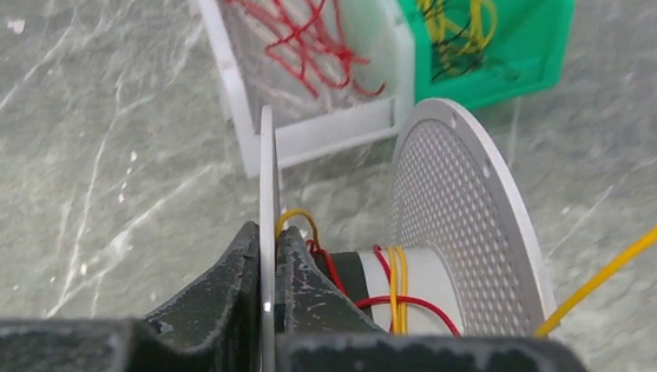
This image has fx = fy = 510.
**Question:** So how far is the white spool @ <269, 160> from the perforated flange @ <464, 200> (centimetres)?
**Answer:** 6.6 centimetres.

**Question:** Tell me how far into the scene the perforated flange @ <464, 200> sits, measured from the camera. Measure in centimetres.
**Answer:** 16.5 centimetres.

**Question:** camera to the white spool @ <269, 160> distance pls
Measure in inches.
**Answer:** 5.5 inches.

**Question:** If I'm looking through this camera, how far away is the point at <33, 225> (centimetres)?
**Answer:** 32.5 centimetres.

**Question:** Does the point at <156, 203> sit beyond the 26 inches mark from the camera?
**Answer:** No.

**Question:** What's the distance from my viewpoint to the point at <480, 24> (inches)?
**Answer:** 16.2 inches.

